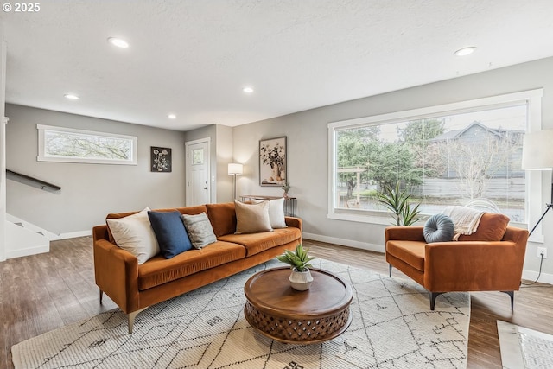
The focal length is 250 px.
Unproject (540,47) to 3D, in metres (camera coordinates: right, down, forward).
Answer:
(2.69, -1.40, 2.50)

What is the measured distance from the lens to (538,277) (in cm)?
276

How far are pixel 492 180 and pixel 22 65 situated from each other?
5804 millimetres

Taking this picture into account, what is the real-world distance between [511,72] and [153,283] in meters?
4.42

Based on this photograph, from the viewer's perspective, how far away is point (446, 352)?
1.64 meters

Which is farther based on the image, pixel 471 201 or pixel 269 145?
pixel 269 145

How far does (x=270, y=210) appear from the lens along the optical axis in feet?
11.6

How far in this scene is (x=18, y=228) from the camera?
3.71m

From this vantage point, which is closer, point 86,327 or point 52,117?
point 86,327

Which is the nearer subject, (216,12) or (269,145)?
(216,12)

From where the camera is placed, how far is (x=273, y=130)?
5.29m

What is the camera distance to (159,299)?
200cm

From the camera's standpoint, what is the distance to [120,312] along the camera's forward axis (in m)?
2.12

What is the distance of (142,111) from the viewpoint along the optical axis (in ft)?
15.4

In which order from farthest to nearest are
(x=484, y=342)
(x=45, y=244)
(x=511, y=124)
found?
(x=45, y=244), (x=511, y=124), (x=484, y=342)

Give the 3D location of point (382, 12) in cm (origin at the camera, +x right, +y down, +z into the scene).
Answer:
(85, -138, 197)

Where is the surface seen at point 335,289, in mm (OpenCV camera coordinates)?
(445, 793, 1844)

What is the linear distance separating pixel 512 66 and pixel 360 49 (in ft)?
6.44

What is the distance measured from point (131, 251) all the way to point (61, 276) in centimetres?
171

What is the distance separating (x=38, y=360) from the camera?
1551 millimetres

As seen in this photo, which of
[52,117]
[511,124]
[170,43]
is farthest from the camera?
[52,117]

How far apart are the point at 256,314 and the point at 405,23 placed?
8.61 ft

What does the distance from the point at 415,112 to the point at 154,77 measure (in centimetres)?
364
